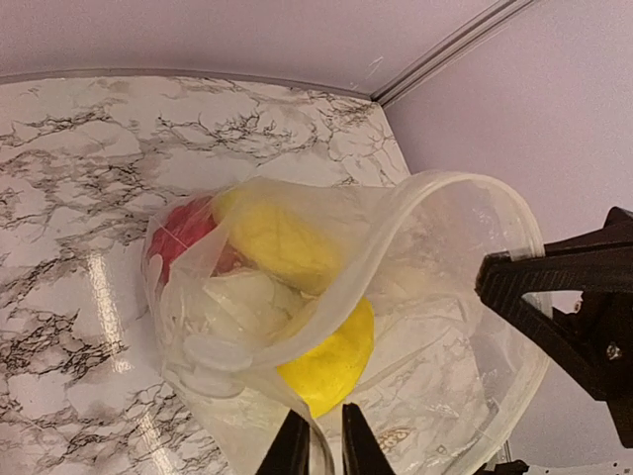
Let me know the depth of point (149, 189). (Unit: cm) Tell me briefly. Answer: The distance from the camera to point (149, 189) is 32.4 centimeters.
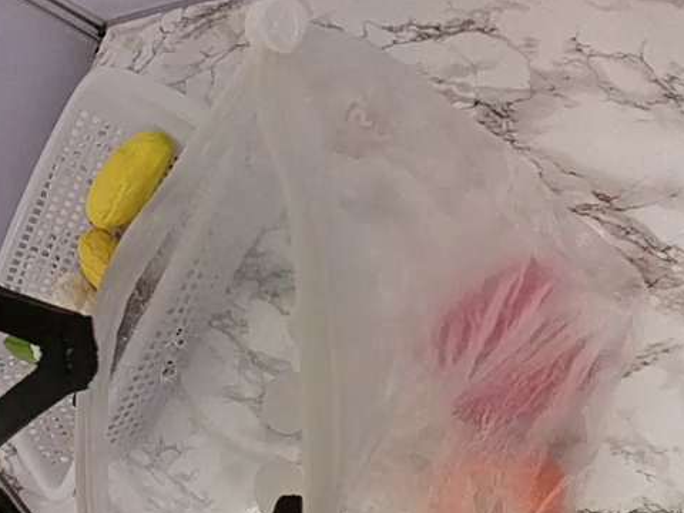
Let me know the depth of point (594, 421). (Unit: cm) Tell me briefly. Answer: The distance from the camera to point (594, 421) is 26.0 centimeters.
